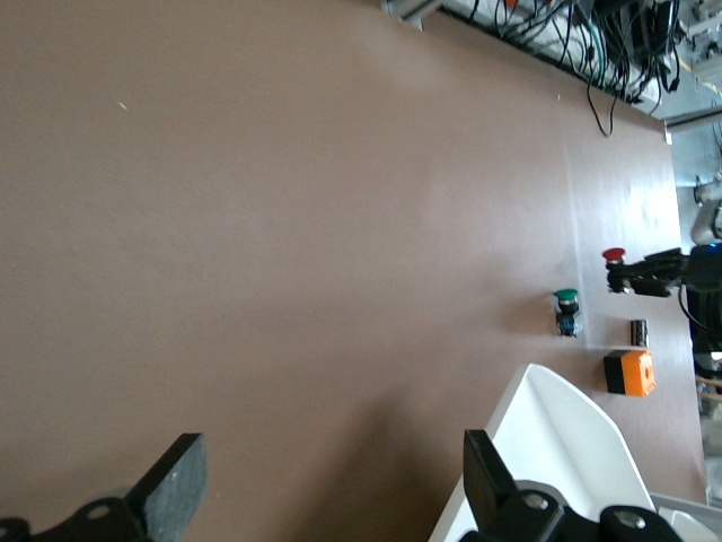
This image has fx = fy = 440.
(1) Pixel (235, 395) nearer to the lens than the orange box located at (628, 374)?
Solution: yes
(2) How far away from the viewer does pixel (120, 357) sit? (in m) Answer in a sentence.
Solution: Pixel (120, 357) lies at roughly 0.306 m from the camera.
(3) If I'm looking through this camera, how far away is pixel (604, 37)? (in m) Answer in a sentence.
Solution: In camera coordinates, pixel (604, 37) has a depth of 0.895 m.
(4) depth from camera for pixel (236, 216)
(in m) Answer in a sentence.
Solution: The distance from the camera to pixel (236, 216) is 0.372 m.
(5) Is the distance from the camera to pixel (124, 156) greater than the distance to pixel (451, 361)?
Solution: no
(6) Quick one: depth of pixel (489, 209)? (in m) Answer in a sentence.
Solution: The z-distance from the camera to pixel (489, 209) is 0.632 m.
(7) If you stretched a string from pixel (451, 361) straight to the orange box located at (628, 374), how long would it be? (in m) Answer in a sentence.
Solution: The distance separating pixel (451, 361) and the orange box located at (628, 374) is roughly 0.494 m.
